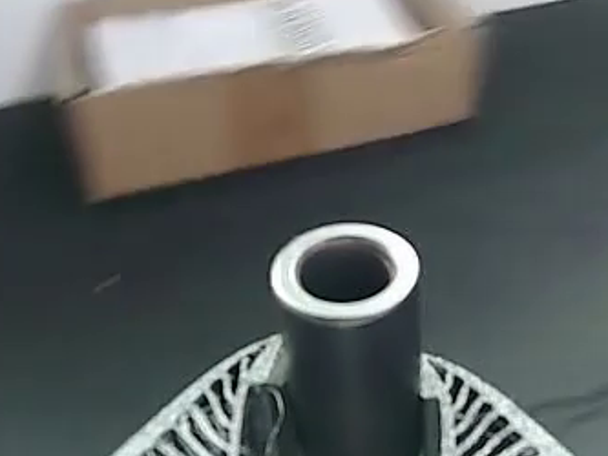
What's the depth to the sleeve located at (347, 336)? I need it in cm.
Its depth is about 10.5 cm.
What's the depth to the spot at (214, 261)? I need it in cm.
Its depth is about 33.8 cm.
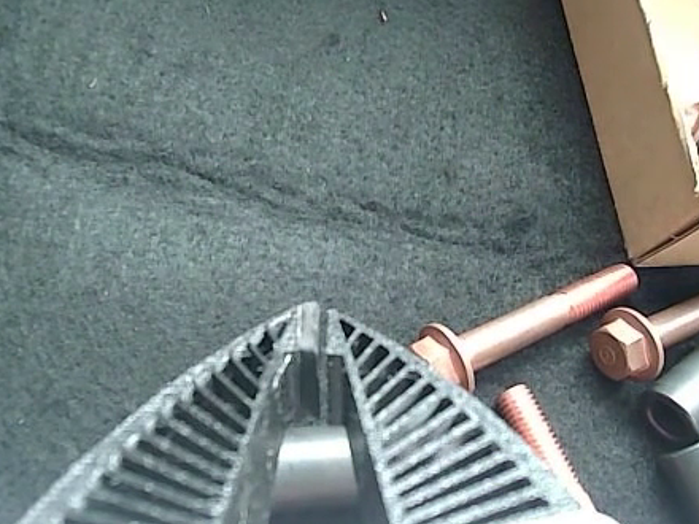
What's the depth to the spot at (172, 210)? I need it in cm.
Its depth is about 17.5 cm.
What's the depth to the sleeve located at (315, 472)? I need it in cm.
Its depth is about 14.2 cm.
